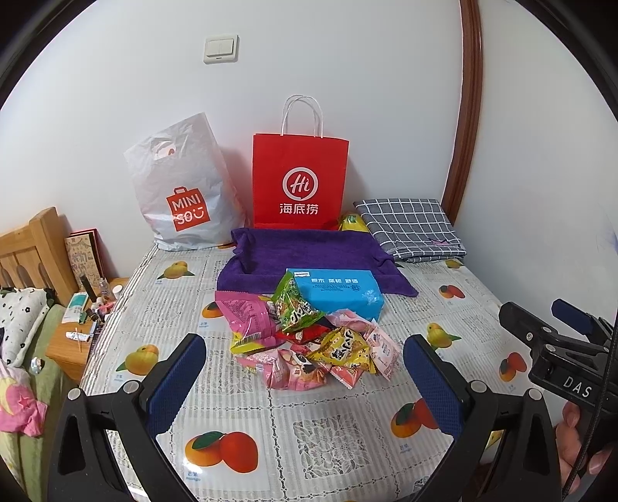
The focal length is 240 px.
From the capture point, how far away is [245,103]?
494 mm

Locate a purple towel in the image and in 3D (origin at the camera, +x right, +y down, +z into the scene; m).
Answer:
[305,254], at (0.003, -0.032, 0.565)

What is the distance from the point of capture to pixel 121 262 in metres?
0.669

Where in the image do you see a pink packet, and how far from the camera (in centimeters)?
(247, 317), 32.3 centimeters

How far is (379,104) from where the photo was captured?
21.55 inches

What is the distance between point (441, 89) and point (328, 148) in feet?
1.666

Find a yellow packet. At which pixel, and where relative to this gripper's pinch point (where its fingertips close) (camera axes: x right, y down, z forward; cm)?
(343, 348), offset (4.8, 6.2, 14.0)

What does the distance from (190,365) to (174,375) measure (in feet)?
0.046

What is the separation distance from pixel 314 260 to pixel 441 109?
67.5 cm

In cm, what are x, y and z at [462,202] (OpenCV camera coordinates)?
(58.7, -24.2, 71.6)

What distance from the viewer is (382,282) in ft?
1.501

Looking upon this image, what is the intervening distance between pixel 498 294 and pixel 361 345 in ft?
2.129

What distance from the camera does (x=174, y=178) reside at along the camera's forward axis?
43.2 centimetres

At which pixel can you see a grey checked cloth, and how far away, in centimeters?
[408,228], 66.1 centimeters

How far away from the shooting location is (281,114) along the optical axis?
1.744ft

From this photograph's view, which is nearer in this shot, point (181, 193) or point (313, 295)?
point (313, 295)

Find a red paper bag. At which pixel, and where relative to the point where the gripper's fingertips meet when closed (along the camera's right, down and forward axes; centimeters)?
[300, 181], offset (-0.9, -24.2, 41.1)

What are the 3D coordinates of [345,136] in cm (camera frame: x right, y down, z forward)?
(11.8, -37.4, 59.7)

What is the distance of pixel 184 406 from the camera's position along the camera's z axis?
0.766 ft

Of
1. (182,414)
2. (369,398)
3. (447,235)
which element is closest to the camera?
(182,414)

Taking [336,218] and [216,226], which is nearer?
[216,226]

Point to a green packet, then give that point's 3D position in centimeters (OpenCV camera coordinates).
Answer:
(294,308), at (-1.2, 5.2, 29.9)

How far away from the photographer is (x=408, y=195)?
73.6 centimetres
